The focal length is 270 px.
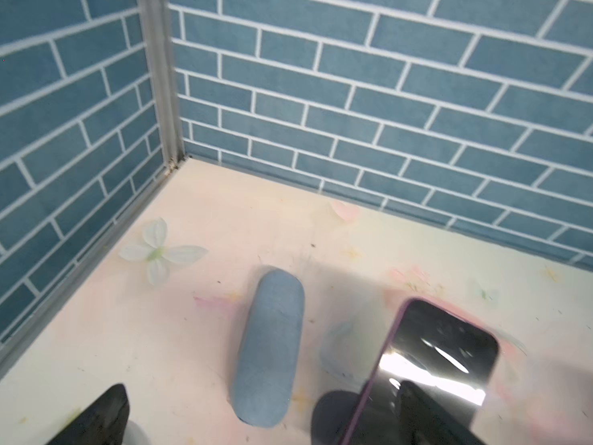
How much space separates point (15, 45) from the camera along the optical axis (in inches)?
8.98

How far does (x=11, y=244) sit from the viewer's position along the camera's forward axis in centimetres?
26.0

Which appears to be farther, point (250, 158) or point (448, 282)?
point (250, 158)

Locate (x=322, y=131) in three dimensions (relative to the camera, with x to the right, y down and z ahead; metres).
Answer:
(0.040, -0.144, 0.484)

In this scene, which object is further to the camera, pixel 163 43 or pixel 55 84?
pixel 163 43

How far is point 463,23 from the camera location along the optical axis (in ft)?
1.22

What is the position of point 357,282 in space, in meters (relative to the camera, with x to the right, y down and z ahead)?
(0.082, 0.082, 0.396)

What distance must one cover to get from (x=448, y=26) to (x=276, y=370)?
42.9 centimetres

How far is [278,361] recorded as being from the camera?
266mm

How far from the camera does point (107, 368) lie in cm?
24.9

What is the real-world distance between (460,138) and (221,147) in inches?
16.17

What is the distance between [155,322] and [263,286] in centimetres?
13.3

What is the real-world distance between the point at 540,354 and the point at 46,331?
1.965 feet

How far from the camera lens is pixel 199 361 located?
0.28m

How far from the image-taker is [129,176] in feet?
1.44

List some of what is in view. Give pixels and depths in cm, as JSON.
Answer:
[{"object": "phone", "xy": [426, 362], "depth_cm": 21.4}]

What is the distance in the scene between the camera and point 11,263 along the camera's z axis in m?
0.26

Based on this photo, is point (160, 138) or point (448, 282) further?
point (160, 138)
